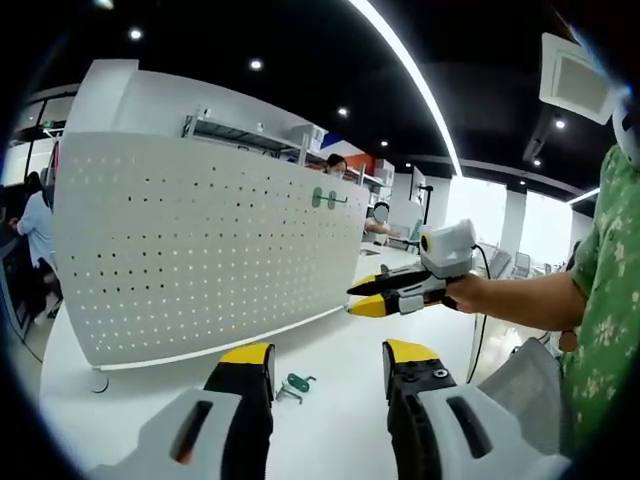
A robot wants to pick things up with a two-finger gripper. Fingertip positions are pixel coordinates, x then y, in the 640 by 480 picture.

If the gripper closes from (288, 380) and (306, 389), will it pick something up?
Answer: No

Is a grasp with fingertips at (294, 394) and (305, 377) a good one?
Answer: Yes

